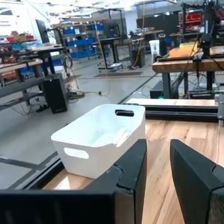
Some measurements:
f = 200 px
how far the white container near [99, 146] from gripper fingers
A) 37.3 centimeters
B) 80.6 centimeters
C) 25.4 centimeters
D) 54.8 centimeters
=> C
